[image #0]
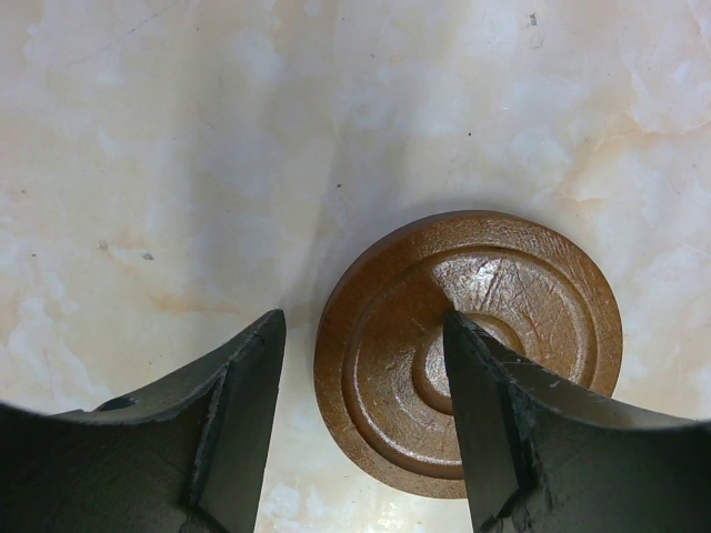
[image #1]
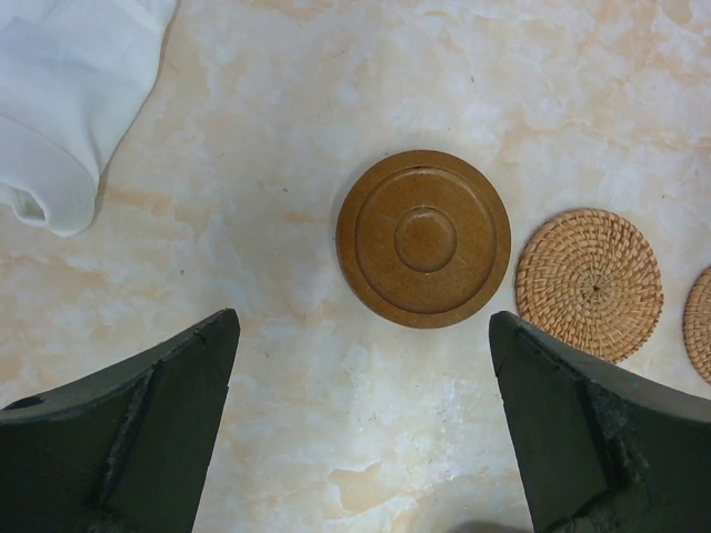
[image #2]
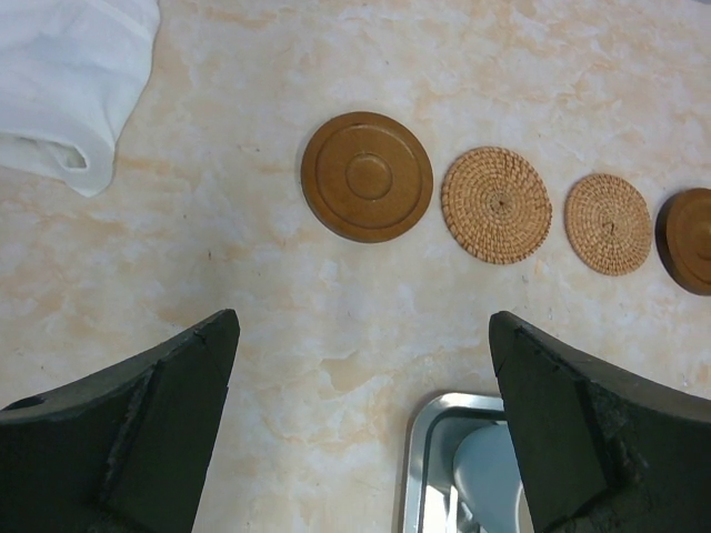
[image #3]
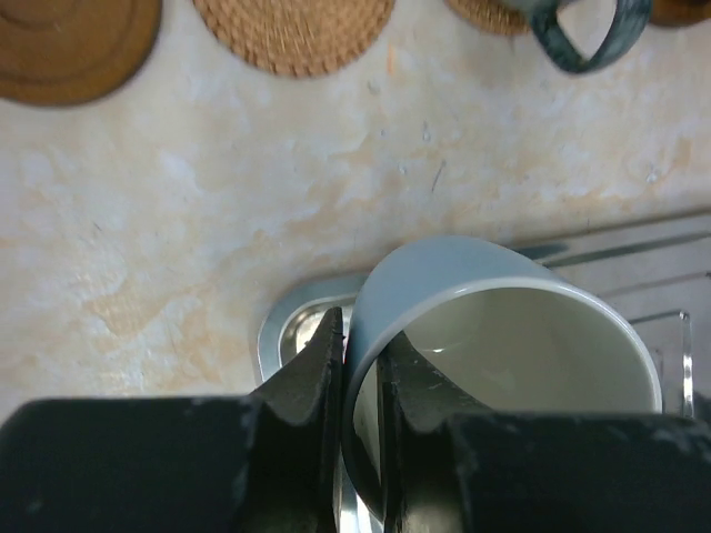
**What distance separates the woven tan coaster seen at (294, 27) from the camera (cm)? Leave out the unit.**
21.9

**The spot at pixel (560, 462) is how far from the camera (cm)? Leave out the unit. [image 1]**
9.6

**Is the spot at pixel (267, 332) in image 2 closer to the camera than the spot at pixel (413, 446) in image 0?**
no

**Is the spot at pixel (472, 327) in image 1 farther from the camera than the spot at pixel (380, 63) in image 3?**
yes

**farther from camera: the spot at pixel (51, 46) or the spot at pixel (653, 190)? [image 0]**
spot at pixel (653, 190)

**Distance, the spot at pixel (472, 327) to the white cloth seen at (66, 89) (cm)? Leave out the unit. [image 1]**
26.7

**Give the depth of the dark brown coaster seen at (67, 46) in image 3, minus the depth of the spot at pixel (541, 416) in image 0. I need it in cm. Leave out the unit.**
13.0

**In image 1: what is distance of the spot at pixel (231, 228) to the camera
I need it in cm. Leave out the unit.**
25.6

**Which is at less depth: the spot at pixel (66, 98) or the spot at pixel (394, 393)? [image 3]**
spot at pixel (394, 393)

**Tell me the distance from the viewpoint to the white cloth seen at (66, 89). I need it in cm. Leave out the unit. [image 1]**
22.6

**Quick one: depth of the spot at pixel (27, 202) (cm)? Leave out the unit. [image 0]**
13.7

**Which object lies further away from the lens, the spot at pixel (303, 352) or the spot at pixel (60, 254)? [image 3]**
spot at pixel (60, 254)

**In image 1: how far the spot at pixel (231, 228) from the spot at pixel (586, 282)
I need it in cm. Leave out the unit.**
22.9

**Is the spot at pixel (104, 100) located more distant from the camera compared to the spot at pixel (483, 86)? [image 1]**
no

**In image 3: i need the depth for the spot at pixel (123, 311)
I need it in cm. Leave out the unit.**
22.6

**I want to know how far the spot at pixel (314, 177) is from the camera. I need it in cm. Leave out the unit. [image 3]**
23.5

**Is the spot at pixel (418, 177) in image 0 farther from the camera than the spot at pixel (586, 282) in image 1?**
no

